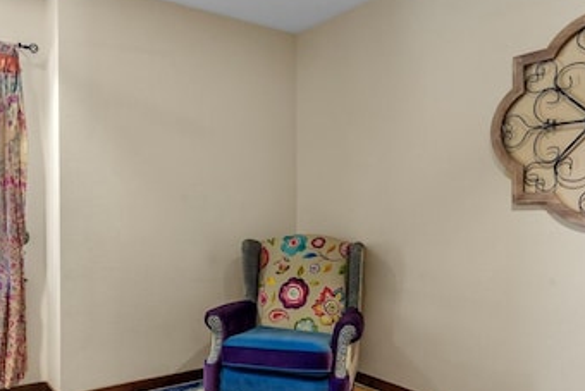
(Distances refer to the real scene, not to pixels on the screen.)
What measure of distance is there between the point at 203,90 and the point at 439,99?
1613 millimetres

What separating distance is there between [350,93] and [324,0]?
25.8 inches

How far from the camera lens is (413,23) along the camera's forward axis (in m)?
3.43

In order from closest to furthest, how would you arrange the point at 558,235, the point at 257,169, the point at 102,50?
the point at 558,235 < the point at 102,50 < the point at 257,169

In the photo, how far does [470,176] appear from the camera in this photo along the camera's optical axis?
122 inches

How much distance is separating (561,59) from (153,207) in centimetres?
248

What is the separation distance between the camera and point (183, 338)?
3.55m

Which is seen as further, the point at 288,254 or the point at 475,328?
the point at 288,254

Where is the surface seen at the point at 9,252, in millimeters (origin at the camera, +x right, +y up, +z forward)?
(-1745, -348, 2943)

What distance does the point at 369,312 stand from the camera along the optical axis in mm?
3625

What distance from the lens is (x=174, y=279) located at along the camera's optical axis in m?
3.53

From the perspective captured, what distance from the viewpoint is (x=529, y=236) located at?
2.81 metres

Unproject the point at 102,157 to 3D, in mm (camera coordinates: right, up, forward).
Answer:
(-1241, 244, 3217)

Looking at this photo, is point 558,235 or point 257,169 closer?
point 558,235

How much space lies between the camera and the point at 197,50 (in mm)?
3725

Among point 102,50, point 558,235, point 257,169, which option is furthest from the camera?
point 257,169

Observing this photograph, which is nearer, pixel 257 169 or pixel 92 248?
pixel 92 248

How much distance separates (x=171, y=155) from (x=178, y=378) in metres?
1.58

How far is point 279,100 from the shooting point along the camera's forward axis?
165 inches

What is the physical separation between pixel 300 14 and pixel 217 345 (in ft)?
8.11

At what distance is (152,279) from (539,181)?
2388 mm

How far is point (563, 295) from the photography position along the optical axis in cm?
267

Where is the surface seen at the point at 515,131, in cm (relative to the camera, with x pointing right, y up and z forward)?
(115, 32, 289)
